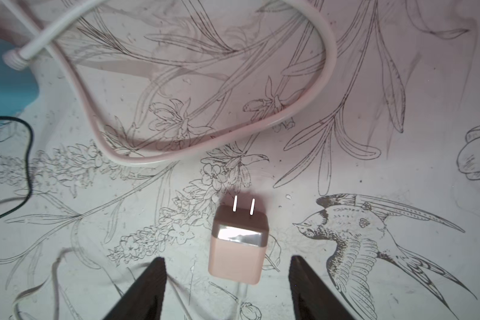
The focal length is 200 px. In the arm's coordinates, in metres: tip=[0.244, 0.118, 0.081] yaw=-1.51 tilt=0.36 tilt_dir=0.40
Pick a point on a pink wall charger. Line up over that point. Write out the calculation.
Pink wall charger: at (238, 247)
Where the gripper would land: (237, 219)
Error right in the picture ≈ 0.002 m
Error up in the picture ≈ -0.017 m
Picture right, in the arm's axes = (cos(yaw), sin(yaw)) = (cos(-1.51), sin(-1.51)) = (0.061, -0.998)
Picture up, in the arm's axes = (-sin(yaw), cos(yaw)) = (0.998, 0.061)
Move = error right × picture right + error up × picture up = 0.002 × (0.061, -0.998) + (-0.017) × (0.998, 0.061) = (-0.017, -0.003) m
New position = tip + move = (0.244, 0.118) + (-0.017, -0.003) = (0.227, 0.115) m
Length of the move = √((-0.017)² + (-0.003)²) = 0.017 m
Already lined up (within 0.02 m)? 0.017 < 0.02, so yes
